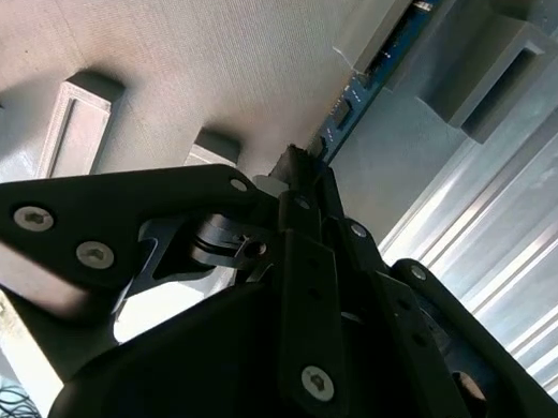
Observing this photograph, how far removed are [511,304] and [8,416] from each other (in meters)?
1.690

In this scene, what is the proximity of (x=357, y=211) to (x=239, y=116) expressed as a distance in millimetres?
63

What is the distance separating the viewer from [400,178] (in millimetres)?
171

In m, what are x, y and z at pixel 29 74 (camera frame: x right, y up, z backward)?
(-0.089, 0.048, -0.148)

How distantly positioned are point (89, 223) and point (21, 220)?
0.012 metres

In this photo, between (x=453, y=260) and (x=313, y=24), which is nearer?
(x=313, y=24)

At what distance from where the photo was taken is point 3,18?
13.8 cm

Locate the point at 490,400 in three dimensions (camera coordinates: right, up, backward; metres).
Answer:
(0.045, -0.041, -0.091)

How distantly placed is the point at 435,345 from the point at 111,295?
2.48 inches

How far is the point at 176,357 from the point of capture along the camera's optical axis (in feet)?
0.219

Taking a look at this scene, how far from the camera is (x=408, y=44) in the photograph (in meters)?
0.122

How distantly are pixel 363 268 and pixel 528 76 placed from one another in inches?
3.08

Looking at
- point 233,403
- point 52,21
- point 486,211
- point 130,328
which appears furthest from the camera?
point 130,328

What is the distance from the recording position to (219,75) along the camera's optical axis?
0.488ft

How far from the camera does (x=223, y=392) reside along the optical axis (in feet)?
0.213

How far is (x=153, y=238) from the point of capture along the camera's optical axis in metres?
0.097

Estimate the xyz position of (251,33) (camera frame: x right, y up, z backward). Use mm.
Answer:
(-9, 59, -142)

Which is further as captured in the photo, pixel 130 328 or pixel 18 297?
pixel 130 328

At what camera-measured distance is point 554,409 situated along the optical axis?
90 millimetres

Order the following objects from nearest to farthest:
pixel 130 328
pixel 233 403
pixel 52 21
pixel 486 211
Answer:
pixel 233 403 < pixel 52 21 < pixel 486 211 < pixel 130 328

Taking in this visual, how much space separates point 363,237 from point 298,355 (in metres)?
0.061

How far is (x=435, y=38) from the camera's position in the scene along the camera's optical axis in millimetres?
143

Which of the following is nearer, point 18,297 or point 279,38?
point 18,297
